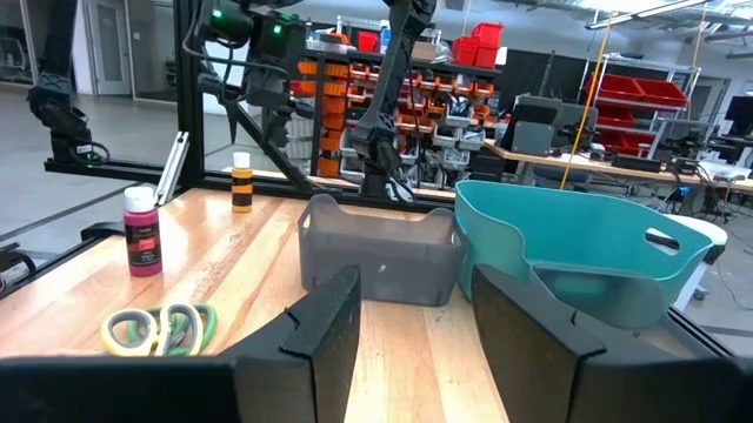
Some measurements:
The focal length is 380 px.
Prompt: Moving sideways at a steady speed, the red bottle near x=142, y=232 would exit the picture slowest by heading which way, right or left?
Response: right

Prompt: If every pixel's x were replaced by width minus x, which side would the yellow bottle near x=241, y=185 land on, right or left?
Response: right

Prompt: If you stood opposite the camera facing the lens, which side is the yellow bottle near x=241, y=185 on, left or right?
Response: right

